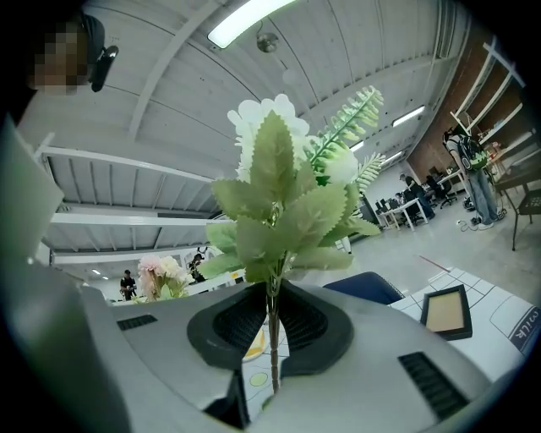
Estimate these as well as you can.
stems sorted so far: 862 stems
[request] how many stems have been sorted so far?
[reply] 862 stems have been sorted so far.
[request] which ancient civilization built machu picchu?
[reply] the inca
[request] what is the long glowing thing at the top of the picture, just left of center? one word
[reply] light
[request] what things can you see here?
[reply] fake plant, pink flowers, gripper, people, desks, ceiling lights
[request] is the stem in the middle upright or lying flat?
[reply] upright
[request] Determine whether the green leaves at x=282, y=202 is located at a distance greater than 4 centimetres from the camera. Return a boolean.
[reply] True
